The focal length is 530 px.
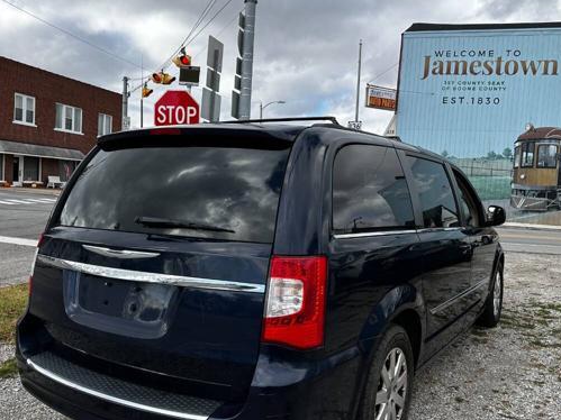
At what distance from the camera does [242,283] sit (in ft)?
6.99

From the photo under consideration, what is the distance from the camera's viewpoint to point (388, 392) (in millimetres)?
2707

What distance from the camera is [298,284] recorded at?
2.14m

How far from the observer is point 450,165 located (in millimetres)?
4342

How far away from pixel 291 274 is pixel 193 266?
0.41 m

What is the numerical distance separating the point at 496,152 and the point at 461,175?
72.5 feet

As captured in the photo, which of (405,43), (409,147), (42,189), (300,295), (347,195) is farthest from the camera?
(42,189)

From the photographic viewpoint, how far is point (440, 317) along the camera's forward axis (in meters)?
3.41

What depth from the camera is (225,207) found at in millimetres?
2316

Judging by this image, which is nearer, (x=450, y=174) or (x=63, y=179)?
(x=450, y=174)

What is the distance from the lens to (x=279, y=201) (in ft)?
7.37

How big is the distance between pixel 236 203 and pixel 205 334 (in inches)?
22.3

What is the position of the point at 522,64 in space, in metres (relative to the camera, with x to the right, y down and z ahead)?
(11.20, -6.75, 24.13)

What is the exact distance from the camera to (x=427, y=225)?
3.33 metres

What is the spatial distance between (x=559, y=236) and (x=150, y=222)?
63.3ft

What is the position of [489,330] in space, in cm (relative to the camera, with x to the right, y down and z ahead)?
(213, 123, 525)

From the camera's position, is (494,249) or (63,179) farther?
(63,179)

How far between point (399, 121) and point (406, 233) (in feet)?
79.1

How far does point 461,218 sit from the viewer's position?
13.5 ft

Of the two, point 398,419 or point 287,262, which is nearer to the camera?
point 287,262

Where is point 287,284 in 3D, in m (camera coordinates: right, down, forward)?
(0.03, 0.30, 2.12)

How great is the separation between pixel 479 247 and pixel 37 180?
3527 centimetres

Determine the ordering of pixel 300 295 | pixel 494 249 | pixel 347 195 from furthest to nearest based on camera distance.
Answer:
pixel 494 249 > pixel 347 195 > pixel 300 295
